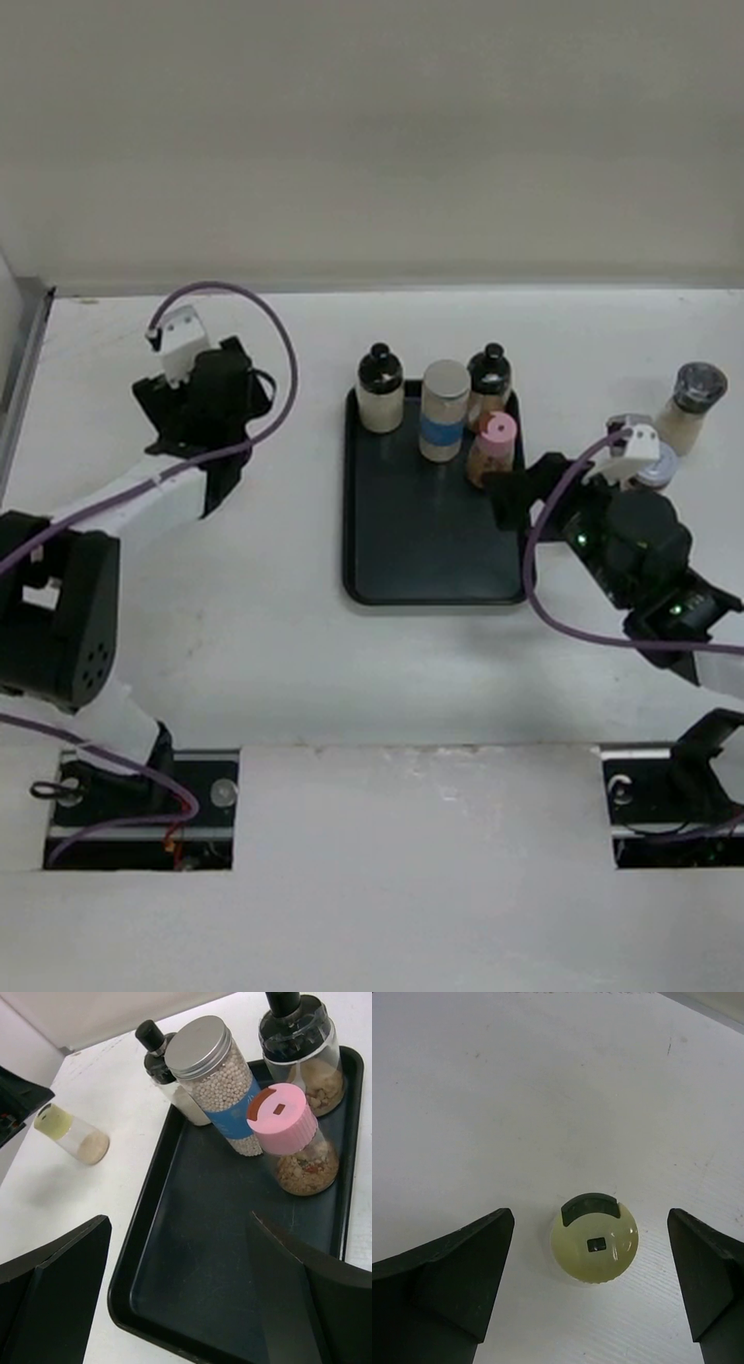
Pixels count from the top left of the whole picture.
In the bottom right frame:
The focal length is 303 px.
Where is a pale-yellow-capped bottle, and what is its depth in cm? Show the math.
Pixel: (594, 1248)
Edges: (594, 1193), (594, 1282)
Apparent span = 1282 − 1193 = 89 px
Real span ≈ 4.7 cm
Distance = focal length × real span / apparent span = 303 × 4.7 / 89 = 16.0 cm
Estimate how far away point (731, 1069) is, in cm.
33.0
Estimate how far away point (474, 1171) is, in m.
0.266
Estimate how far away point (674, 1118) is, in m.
0.305
